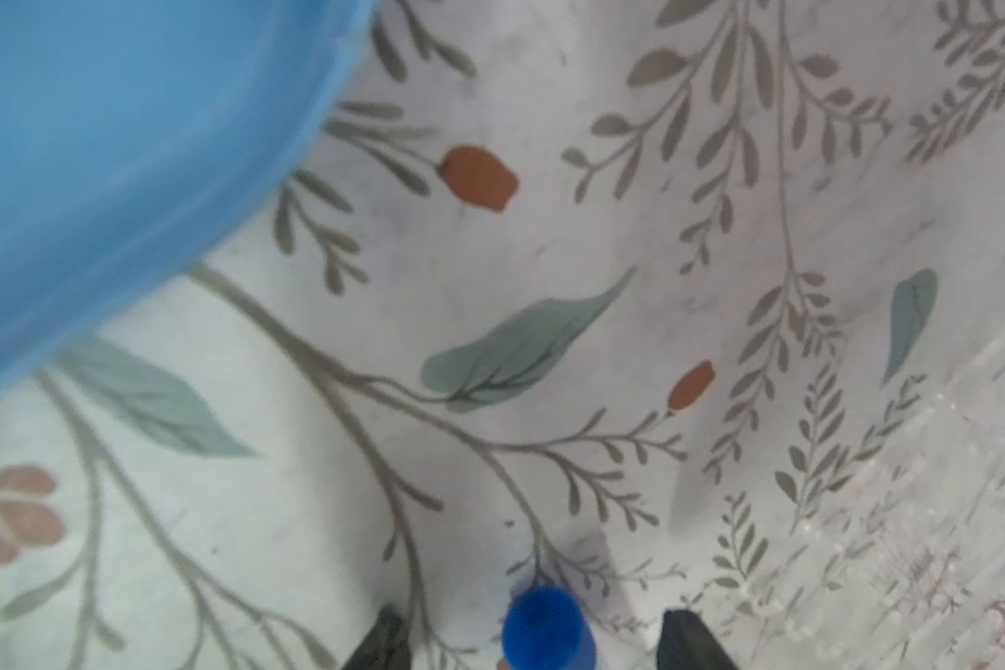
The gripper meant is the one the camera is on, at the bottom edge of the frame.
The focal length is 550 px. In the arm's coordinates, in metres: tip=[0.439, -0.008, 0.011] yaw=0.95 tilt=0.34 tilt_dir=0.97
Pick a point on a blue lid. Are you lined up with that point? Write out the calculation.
Blue lid: pixel (551, 649)
Where the gripper would land: (534, 640)
Error right in the image ≈ 0.003 m
Error up in the image ≈ -0.002 m
Image right, in the arm's axes = (cos(yaw), sin(yaw)) = (cos(0.95), sin(0.95)) = (0.582, 0.813)
Image up, in the arm's axes = (-sin(yaw), cos(yaw)) = (-0.813, 0.582)
Move = error right × image right + error up × image up = 0.003 × (0.582, 0.813) + (-0.002) × (-0.813, 0.582) = (0.003, 0.001) m
Target = tip + move = (0.439, -0.008) + (0.003, 0.001) = (0.442, -0.007) m
Length of the move = √(0.003² + 0.001²) = 0.003 m
Lined up (within 0.02 m)? 0.003 < 0.02, so yes
